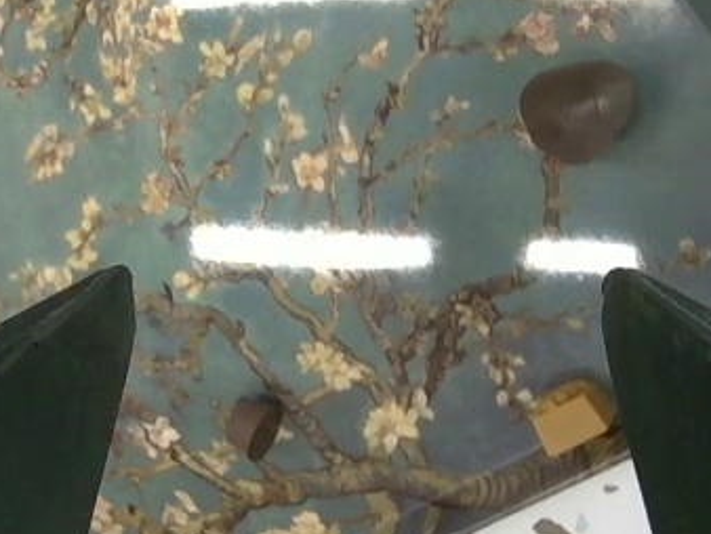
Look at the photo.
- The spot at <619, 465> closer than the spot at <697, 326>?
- no
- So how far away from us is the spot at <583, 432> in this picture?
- around 27.5 centimeters
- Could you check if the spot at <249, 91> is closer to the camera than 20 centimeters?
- no
